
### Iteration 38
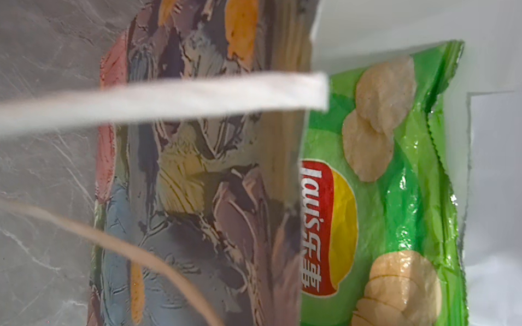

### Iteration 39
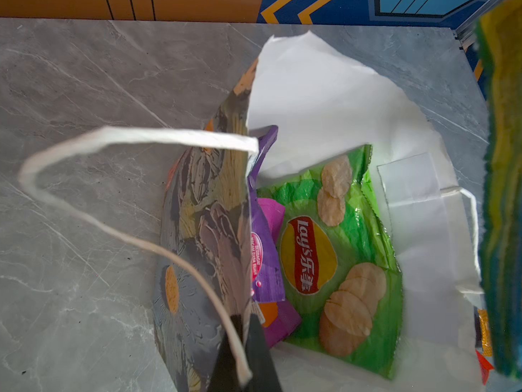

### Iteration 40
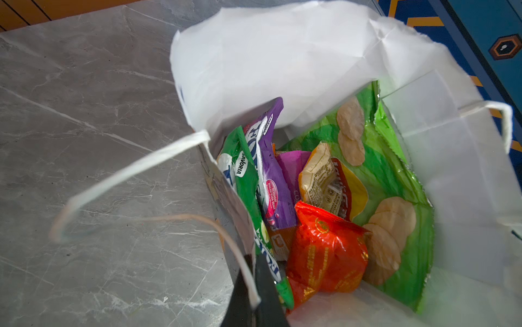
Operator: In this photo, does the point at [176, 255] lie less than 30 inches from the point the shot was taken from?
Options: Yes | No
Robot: Yes
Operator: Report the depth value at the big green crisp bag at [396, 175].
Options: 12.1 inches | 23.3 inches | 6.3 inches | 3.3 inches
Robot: 6.3 inches
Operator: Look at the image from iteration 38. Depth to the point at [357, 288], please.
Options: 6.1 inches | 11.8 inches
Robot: 6.1 inches
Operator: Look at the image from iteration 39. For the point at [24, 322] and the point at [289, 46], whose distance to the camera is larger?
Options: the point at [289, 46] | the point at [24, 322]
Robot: the point at [24, 322]
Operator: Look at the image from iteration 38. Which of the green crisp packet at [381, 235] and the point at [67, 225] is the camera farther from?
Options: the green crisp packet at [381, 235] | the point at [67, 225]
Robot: the point at [67, 225]
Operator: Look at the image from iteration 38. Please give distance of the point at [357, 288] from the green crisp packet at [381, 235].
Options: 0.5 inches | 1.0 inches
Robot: 1.0 inches
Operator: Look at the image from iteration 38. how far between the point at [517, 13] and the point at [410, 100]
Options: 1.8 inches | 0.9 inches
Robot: 1.8 inches
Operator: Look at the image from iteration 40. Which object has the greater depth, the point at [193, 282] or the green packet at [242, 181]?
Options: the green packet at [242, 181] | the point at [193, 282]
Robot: the point at [193, 282]
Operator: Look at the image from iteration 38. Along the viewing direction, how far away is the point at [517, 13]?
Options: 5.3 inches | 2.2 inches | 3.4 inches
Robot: 5.3 inches
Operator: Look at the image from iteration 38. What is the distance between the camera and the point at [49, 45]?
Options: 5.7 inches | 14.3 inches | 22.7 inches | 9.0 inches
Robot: 14.3 inches
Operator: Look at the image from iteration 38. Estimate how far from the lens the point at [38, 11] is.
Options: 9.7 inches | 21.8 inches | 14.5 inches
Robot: 14.5 inches
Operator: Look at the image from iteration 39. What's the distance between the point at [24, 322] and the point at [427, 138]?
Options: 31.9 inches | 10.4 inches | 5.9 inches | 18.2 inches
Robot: 18.2 inches
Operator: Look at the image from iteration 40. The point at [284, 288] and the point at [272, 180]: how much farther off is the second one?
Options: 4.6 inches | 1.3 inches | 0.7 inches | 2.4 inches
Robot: 1.3 inches
